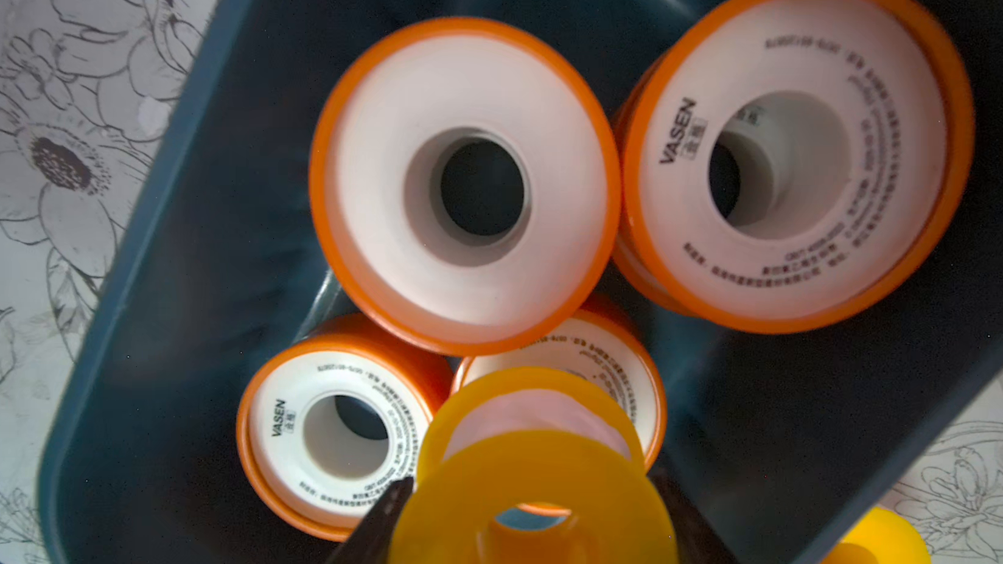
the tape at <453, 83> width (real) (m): 0.07
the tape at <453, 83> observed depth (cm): 9
